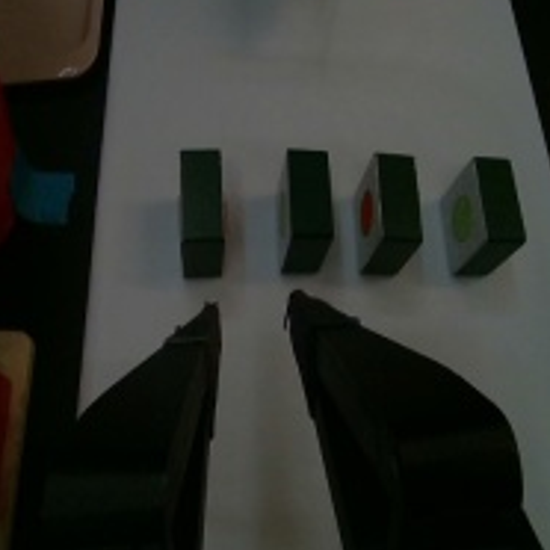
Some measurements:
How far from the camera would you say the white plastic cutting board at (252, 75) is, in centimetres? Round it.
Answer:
It's roughly 27 centimetres from the lens.
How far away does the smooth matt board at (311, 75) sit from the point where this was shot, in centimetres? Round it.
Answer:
28 centimetres from the camera.
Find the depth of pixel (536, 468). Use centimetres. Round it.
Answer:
Maybe 23 centimetres.
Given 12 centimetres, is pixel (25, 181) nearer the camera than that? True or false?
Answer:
false
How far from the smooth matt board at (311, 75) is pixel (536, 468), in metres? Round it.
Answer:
My estimate is 0.20 metres.
